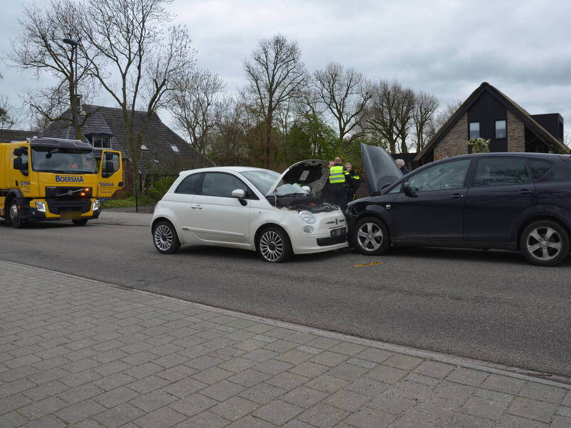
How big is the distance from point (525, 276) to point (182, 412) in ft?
18.3

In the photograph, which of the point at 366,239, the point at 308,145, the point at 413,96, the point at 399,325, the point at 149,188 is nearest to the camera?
the point at 399,325

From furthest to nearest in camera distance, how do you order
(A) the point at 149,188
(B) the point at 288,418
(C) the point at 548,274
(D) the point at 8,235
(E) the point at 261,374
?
1. (A) the point at 149,188
2. (D) the point at 8,235
3. (C) the point at 548,274
4. (E) the point at 261,374
5. (B) the point at 288,418

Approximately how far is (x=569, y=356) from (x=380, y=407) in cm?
187

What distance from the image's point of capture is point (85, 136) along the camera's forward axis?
4603cm

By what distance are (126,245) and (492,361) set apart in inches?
383

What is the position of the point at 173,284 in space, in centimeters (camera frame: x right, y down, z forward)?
(-158, 99, 762)

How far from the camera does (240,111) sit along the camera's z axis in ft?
118

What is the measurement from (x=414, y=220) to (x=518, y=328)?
4210mm

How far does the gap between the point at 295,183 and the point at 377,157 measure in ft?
6.46

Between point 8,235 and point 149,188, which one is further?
point 149,188

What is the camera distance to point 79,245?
1257 centimetres

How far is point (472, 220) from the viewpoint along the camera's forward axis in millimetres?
8459

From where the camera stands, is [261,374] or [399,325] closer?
[261,374]

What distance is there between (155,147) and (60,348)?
43.7m

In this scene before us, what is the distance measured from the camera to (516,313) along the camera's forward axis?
5.49 m

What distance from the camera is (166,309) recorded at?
5.92m

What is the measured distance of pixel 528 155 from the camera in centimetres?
832

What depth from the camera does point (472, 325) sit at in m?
5.12

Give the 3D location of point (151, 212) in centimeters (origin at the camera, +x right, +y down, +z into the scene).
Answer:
(-640, -9, 2588)

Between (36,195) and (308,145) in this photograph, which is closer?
(36,195)

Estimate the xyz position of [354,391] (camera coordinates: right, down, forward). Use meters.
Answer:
(0.46, 1.17, 3.56)

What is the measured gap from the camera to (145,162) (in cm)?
4533
